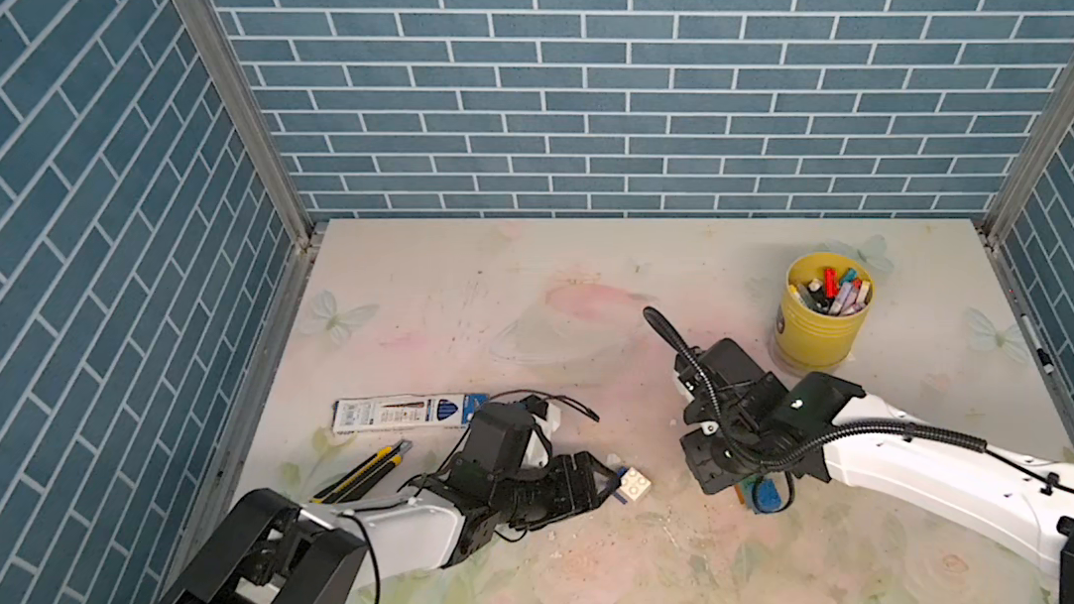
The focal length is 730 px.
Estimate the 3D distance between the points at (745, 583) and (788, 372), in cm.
31.3
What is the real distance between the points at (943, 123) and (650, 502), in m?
0.719
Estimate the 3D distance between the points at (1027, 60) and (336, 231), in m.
1.104
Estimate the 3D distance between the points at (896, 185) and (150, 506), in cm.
116.5
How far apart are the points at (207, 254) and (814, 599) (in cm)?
90.2
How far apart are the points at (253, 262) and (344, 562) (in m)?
0.807
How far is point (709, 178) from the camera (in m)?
1.195
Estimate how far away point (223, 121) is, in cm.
104.6
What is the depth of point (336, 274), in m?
1.176
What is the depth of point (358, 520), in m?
0.527
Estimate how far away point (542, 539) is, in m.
0.896
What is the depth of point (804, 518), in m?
0.915
